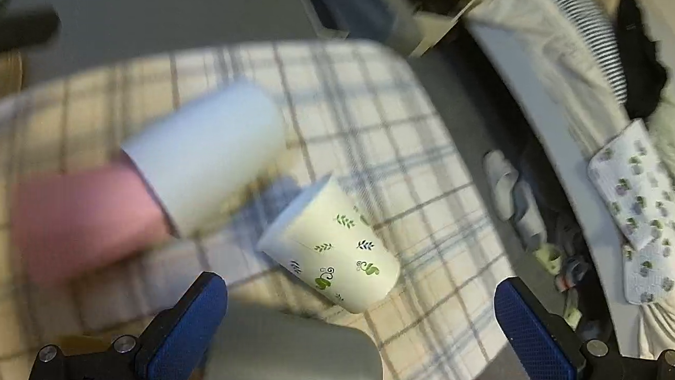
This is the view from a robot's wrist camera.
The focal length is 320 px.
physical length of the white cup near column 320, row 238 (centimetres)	9
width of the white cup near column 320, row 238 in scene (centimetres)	6
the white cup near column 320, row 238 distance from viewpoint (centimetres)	19
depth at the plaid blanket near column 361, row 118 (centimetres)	33
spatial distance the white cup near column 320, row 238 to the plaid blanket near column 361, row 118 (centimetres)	17
